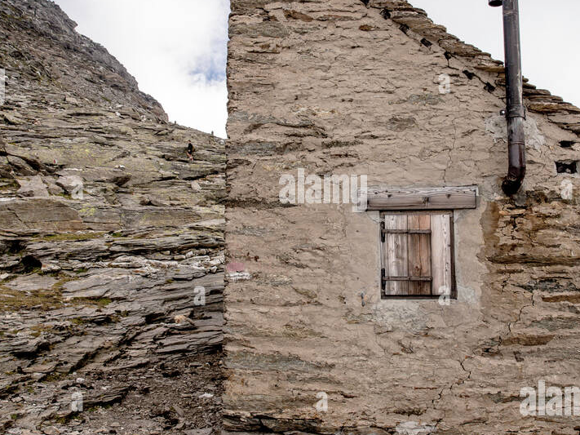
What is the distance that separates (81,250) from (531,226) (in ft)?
30.2

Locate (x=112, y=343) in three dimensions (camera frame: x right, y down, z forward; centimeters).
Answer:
(-278, 198, 831)

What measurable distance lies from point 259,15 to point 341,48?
113 cm

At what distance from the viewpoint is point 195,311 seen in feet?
31.4

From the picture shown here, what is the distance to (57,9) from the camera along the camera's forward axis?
32.5 metres

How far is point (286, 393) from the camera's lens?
5.89 meters

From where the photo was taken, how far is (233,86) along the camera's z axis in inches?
255

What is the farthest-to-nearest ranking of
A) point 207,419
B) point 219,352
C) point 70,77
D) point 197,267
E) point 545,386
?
point 70,77 → point 197,267 → point 219,352 → point 207,419 → point 545,386

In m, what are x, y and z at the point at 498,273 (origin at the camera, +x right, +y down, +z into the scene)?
(2.42, 0.65, 5.85)

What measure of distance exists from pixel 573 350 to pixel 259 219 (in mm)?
3909

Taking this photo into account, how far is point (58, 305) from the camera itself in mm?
9358

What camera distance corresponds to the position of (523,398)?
5617 mm

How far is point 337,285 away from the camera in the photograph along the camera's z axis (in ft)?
19.6

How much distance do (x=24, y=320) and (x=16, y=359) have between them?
1.22m

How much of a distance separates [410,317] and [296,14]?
3987mm

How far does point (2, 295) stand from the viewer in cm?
948

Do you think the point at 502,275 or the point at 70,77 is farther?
the point at 70,77

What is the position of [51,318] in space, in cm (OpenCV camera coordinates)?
(-392, 168, 881)

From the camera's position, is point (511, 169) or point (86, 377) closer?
point (511, 169)

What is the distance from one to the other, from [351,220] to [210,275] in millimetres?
5527

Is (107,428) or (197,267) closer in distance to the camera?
(107,428)

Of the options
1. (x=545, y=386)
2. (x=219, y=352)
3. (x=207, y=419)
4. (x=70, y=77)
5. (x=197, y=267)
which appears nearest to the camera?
(x=545, y=386)

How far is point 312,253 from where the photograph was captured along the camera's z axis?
6.07 m
